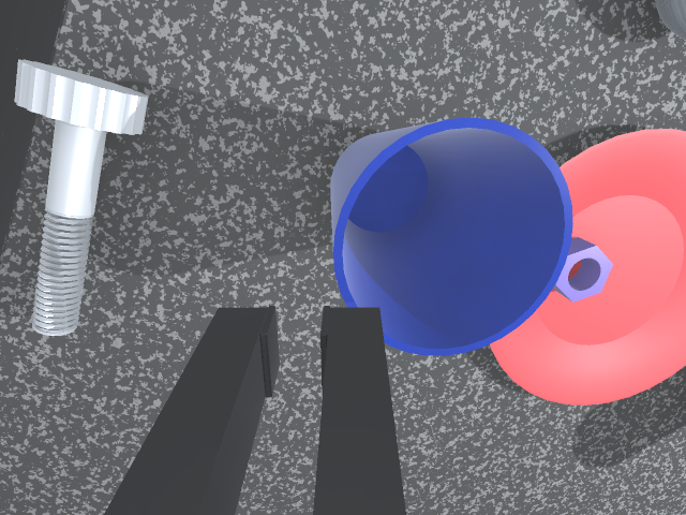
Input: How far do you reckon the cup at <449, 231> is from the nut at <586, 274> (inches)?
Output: The distance is about 4.6 in.
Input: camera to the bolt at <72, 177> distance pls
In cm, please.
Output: Estimated at 19.0 cm.
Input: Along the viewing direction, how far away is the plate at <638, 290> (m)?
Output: I'd estimate 0.292 m.
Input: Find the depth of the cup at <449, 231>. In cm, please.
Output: Estimated at 21.7 cm.
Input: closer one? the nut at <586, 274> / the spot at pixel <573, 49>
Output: That would be the spot at pixel <573, 49>.
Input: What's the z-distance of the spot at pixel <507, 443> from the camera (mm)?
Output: I'd say 327 mm.
